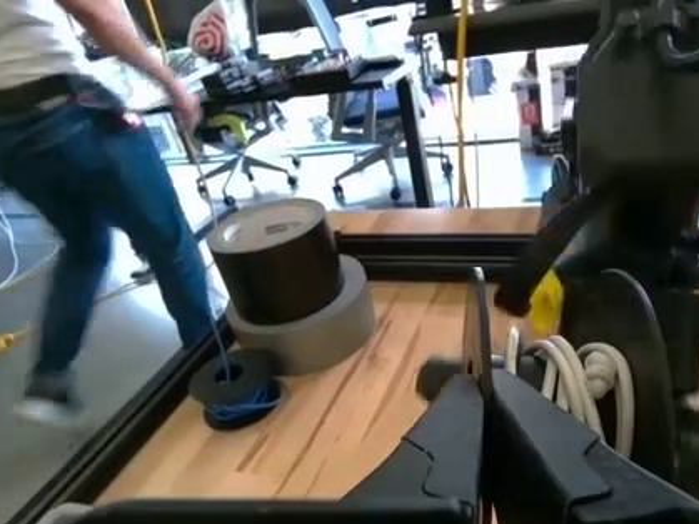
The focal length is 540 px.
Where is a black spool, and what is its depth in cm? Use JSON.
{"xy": [271, 242], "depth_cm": 44.0}
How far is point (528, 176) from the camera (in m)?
2.918
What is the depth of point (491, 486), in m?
0.088
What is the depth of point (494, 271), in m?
0.557
